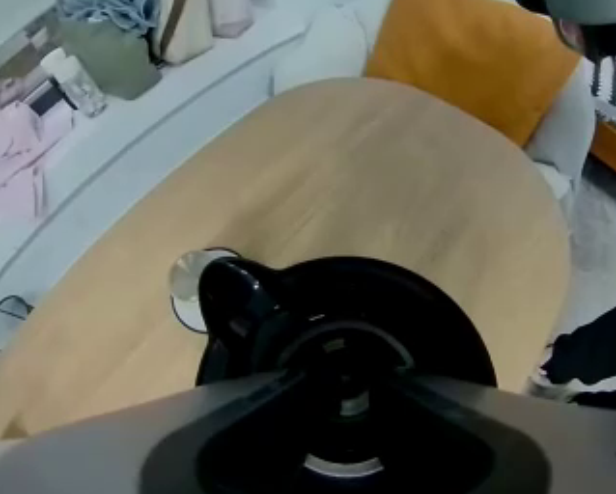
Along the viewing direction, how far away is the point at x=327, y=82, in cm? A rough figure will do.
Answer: Depth: 44 cm.
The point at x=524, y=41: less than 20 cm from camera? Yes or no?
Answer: No
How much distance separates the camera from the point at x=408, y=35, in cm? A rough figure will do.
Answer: 60 cm.
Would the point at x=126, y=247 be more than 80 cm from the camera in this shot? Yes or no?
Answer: No
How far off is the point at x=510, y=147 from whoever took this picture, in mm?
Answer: Somewhere near 341 mm.
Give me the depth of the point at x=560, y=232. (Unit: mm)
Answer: About 280 mm from the camera.
